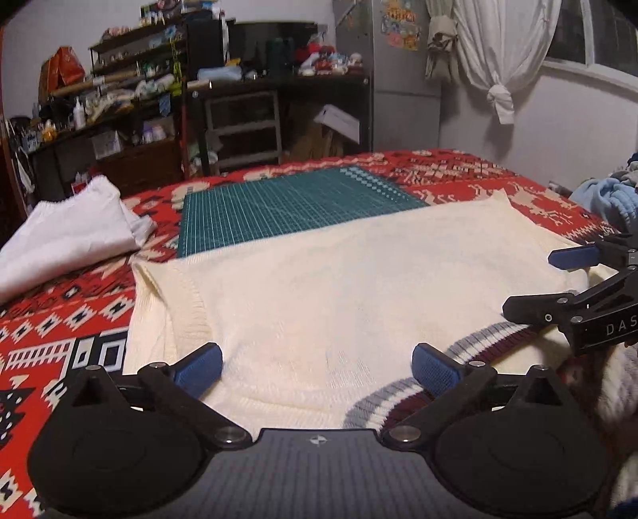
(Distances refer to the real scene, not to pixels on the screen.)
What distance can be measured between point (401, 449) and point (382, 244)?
0.210 metres

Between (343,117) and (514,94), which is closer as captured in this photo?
(514,94)

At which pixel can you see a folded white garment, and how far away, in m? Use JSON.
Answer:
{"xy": [68, 236], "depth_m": 0.253}

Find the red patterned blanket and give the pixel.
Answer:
[60, 319]

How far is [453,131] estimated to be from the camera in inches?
63.28

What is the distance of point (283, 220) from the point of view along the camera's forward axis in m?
0.323

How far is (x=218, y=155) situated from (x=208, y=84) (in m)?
0.550

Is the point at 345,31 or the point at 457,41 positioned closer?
the point at 457,41

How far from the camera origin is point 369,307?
0.189 m

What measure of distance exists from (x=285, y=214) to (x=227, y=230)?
70 mm

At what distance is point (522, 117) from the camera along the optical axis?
1098 millimetres

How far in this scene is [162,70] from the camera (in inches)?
48.86

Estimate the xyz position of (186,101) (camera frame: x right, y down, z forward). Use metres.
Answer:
(-0.692, -0.913, 1.211)

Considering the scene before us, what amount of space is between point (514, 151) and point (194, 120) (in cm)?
172.3

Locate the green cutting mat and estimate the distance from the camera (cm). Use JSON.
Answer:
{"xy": [287, 204], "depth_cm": 36.4}

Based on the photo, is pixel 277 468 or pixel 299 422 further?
pixel 299 422

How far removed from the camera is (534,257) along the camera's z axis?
230mm

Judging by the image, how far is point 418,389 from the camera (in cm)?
12.7

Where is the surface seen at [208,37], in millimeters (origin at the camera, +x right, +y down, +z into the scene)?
(-578, -1249, 1063)

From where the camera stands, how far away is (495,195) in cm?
32.8

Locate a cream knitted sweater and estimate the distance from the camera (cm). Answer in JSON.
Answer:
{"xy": [351, 288], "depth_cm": 20.5}
